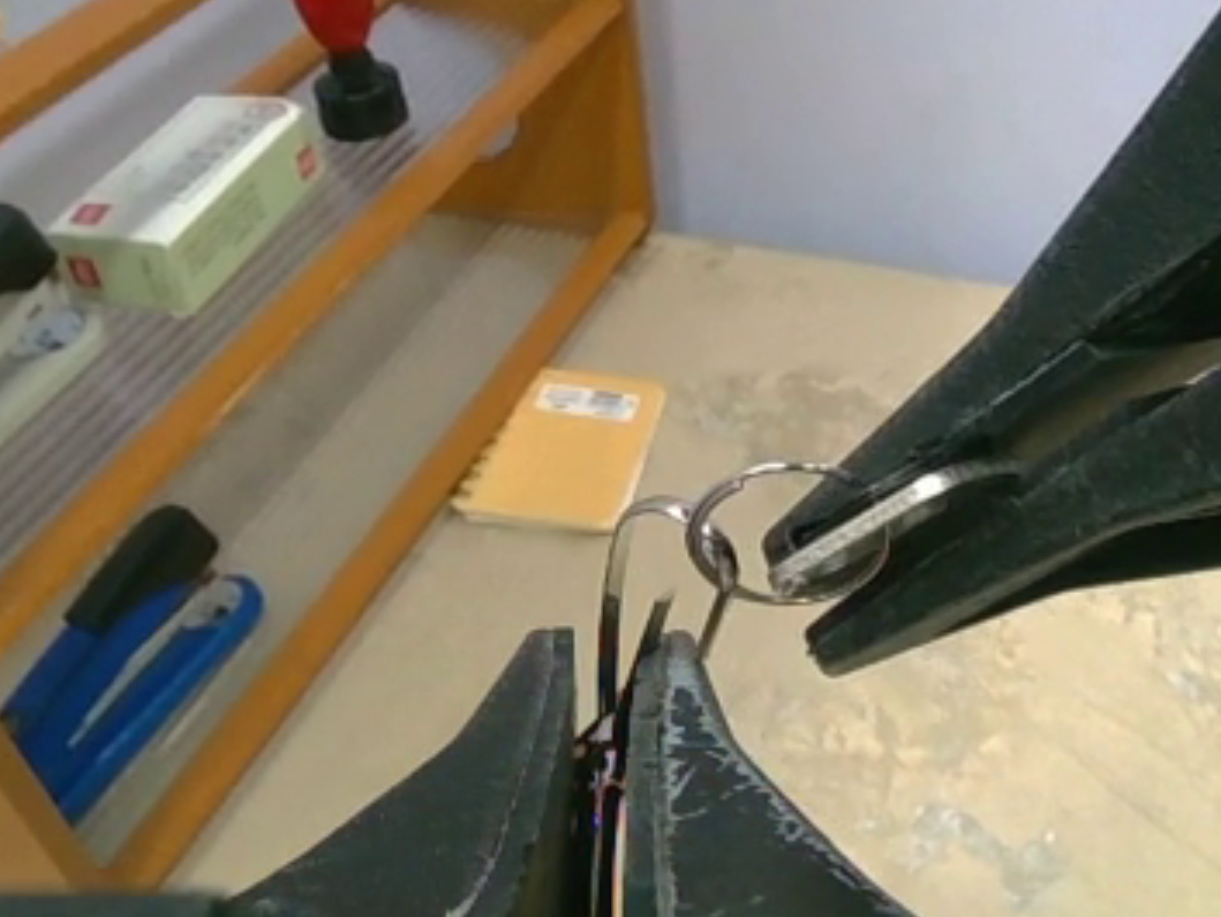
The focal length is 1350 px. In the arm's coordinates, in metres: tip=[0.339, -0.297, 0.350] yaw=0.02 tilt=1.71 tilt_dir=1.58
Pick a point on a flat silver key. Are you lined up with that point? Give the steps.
Flat silver key: pixel (873, 534)
Spot straight below the gripper: below the image
Gap right in the image ~ 0.028 m
Gap up in the image ~ -0.005 m, after correcting for the viewing angle (in raw pixels, the point is above the landing spot)
Image right, in the arm's axes = (cos(yaw), sin(yaw)) = (cos(0.02), sin(0.02)) = (1.000, 0.020)
Image up, in the arm's axes = (-sin(yaw), cos(yaw)) = (-0.020, 1.000)
Move = gap right * image right + gap up * image up = 0.028 * (1.000, 0.020) + (-0.005) * (-0.020, 1.000) = (0.028, -0.004) m
Goal = tip + move = (0.339, -0.297) + (0.028, -0.004) = (0.367, -0.301) m
Length of the move = sqrt(0.028**2 + (-0.004)**2) = 0.028 m
Lined up (within 0.02 m)? 0.028 >= 0.02, so no
